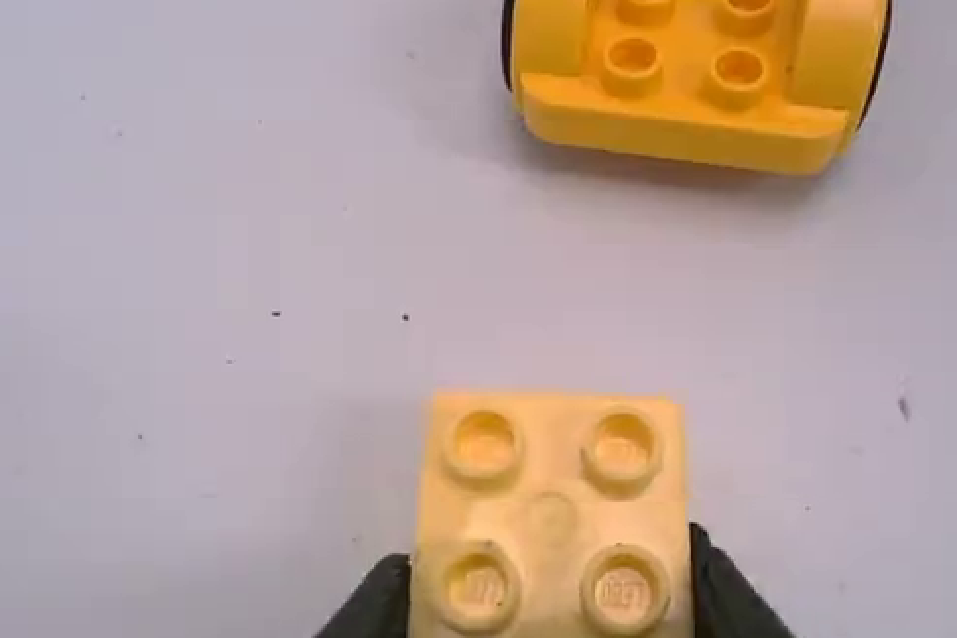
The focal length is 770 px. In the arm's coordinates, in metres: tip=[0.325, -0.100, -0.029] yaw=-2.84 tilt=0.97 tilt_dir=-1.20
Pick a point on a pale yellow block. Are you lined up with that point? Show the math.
Pale yellow block: pixel (552, 585)
Spot straight below the gripper: (552, 595)
Offset right in the image: about 0.001 m
Offset up in the image: about 0.000 m
Image right, in the arm's axes = (cos(yaw), sin(yaw)) = (cos(-2.84), sin(-2.84)) = (-0.955, -0.297)
Image up, in the arm's axes = (-sin(yaw), cos(yaw)) = (0.297, -0.955)
Move = offset right * image right + offset up * image up = 0.001 * (-0.955, -0.297) + 0.000 * (0.297, -0.955) = (-0.001, 0.000) m
Goal = tip + move = (0.325, -0.100) + (-0.001, 0.000) = (0.324, -0.100) m
Distance to move = sqrt((-0.001)^2 + 0.000^2) = 0.001 m
Lined up (within 0.02 m)? 0.001 < 0.02, so yes
